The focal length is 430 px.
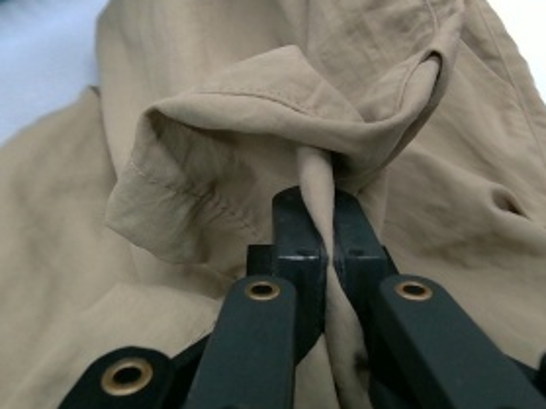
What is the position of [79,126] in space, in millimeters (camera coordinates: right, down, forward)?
(-114, -46, 249)

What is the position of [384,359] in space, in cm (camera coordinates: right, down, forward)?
(1.9, 2.6, 7.2)

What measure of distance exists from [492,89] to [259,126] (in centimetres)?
21.3

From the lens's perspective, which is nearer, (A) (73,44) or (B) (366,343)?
(B) (366,343)

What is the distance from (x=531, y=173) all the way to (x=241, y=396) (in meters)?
0.212

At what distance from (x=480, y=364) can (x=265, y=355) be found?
0.091ft

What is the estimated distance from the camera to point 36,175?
226 mm

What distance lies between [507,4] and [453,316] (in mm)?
355

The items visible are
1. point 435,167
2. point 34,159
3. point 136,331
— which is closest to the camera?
point 136,331

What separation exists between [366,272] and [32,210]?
0.630ft

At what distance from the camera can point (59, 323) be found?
0.581 feet

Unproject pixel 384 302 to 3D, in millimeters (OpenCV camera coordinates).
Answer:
(18, 16, 69)

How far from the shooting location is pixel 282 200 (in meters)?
0.101

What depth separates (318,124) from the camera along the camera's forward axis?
9.1 centimetres

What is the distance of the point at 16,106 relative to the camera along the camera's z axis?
0.265m

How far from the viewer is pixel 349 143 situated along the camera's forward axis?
94 millimetres

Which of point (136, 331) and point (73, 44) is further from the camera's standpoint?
point (73, 44)

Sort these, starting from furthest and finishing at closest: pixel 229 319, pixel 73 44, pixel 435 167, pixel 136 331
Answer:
pixel 73 44, pixel 435 167, pixel 136 331, pixel 229 319

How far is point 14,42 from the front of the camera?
12.24 inches

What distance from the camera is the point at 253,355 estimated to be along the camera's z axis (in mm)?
57

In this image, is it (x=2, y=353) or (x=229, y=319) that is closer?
(x=229, y=319)

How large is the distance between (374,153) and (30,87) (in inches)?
10.35

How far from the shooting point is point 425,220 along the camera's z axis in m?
0.191
